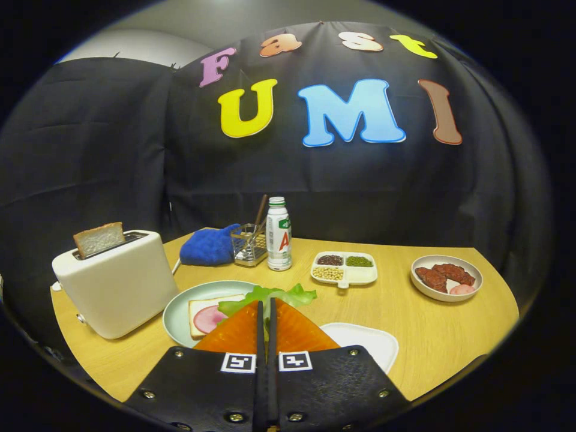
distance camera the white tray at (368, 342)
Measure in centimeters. 21 cm
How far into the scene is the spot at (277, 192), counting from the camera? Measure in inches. 29 in
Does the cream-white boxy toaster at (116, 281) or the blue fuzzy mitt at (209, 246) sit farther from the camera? The blue fuzzy mitt
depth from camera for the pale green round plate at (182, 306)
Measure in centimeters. 29 cm
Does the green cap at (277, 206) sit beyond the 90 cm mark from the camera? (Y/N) N
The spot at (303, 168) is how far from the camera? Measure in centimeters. 69 cm
